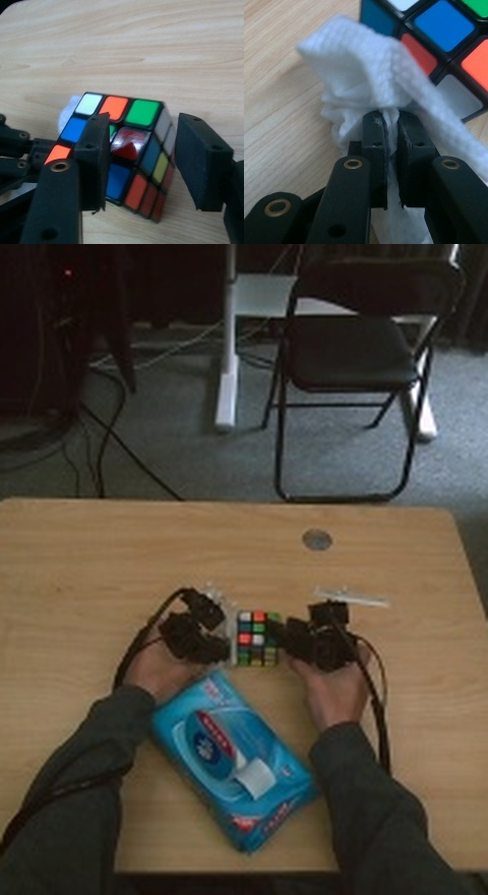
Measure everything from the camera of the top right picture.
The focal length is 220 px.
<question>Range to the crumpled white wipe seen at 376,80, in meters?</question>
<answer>0.078 m</answer>
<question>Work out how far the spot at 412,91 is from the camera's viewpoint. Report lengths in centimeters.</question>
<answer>8.0 cm</answer>
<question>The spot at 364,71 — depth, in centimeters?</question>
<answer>7.8 cm</answer>
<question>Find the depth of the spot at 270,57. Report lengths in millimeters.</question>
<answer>121 mm</answer>
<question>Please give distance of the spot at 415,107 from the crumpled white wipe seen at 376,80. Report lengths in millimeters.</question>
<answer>19 mm</answer>
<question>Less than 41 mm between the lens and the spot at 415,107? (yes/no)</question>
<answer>no</answer>
